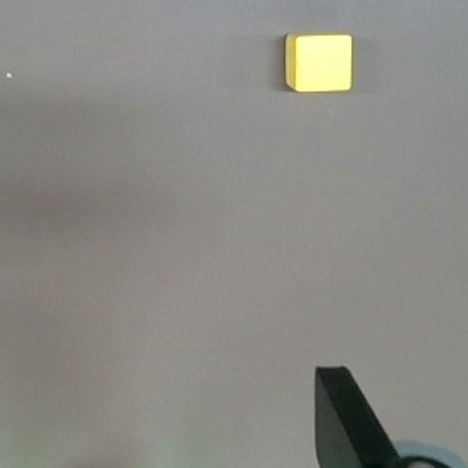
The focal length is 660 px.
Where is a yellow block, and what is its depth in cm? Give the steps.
Pixel: (318, 56)
Edge pixels: (286, 63), (350, 63)
Size in pixels = 350 − 286 = 64 px
Actual size ≈ 5.7 cm
Depth = focal length × actual size ÷ size in pixels = 660 × 5.7 ÷ 64 = 58.8 cm
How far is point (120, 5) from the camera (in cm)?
61.9
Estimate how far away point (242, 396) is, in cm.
70.5
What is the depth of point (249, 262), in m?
0.67
